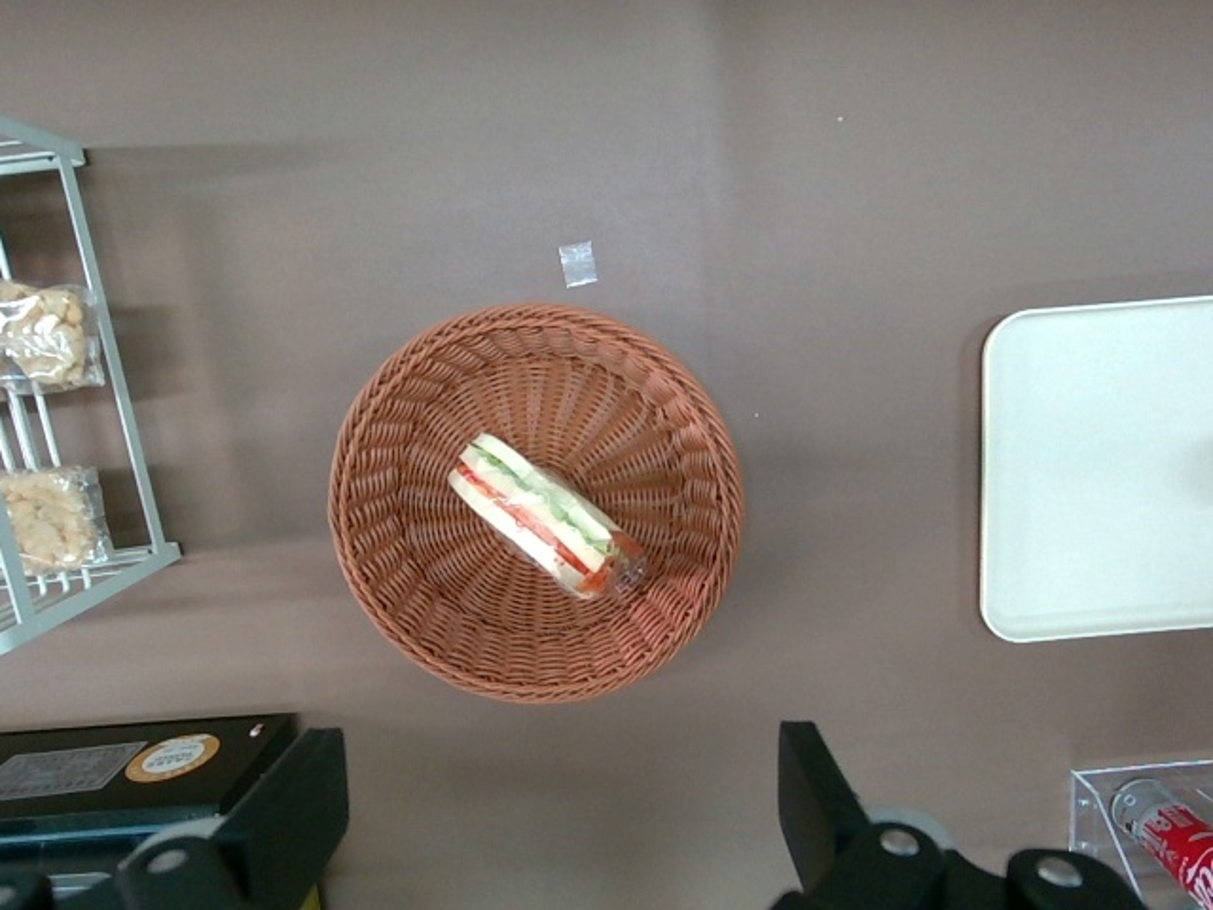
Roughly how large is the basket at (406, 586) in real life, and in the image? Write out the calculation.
True size ≈ 29.7 cm
Edges: (328, 504), (743, 504)
Size in the image = 743 - 328 = 415 px
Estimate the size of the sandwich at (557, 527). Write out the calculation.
True size ≈ 16.9 cm
Edges: (465, 448), (630, 590)
Size in the image = √((630 - 465)² + (590 - 448)²) = 218 px
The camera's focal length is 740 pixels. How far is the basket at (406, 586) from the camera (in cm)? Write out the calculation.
Depth = focal length × true size / size in the image = 740 × 29.7 / 415 = 53.0 cm
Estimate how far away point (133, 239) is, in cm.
54.9
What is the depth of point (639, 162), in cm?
53.8
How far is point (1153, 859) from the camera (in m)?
0.63
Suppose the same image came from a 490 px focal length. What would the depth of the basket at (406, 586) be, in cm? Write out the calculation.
Depth = focal length × true size / size in the image = 490 × 29.7 / 415 = 35.1 cm
